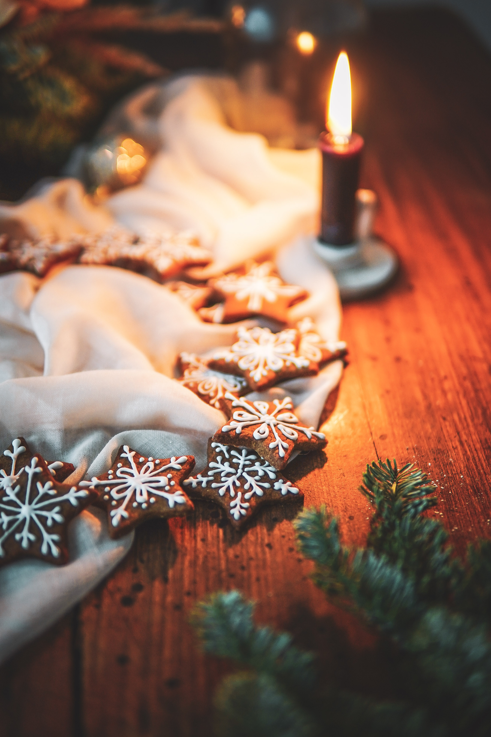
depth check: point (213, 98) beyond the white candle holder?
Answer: Yes
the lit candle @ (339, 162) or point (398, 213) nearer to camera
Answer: Between the lit candle @ (339, 162) and point (398, 213), the one more in the foreground is the lit candle @ (339, 162).
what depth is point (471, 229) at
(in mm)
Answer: Looking through the camera, point (471, 229) is about 487 mm away.
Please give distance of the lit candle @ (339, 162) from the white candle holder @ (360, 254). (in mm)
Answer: The 3D distance between the lit candle @ (339, 162) and the white candle holder @ (360, 254) comes to 58 mm.
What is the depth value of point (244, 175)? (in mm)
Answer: Seen from the camera, point (244, 175) lies at a depth of 504 mm.
